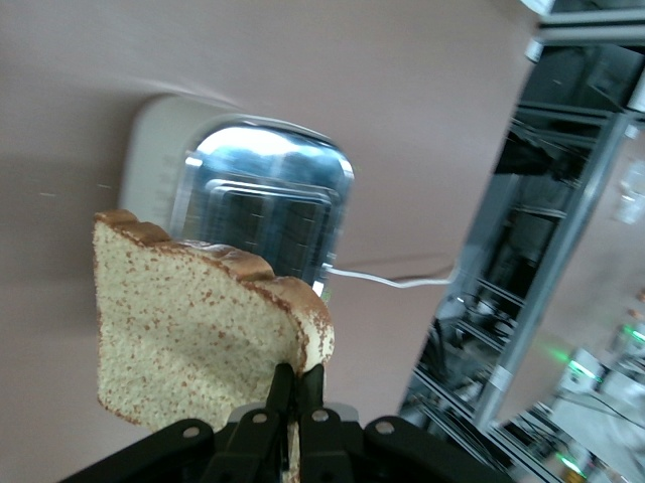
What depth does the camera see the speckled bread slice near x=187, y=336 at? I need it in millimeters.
176 millimeters
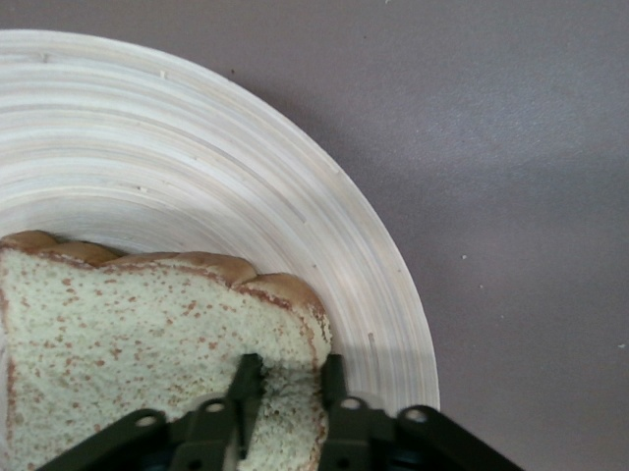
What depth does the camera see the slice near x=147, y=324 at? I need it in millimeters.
152 millimeters
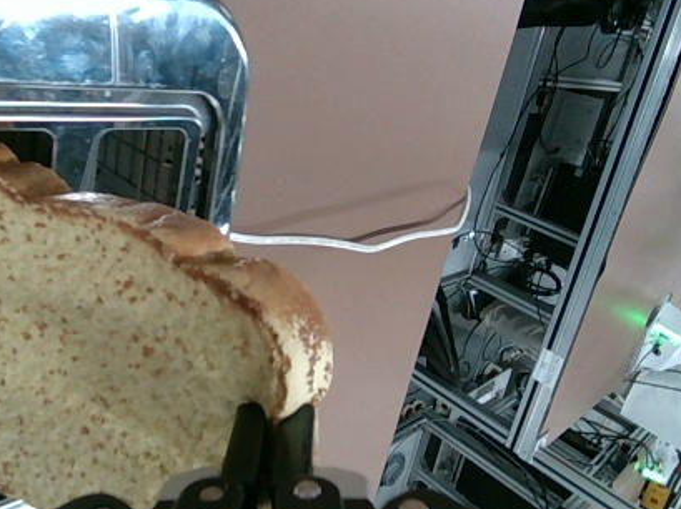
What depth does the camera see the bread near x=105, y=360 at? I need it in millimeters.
175 millimeters
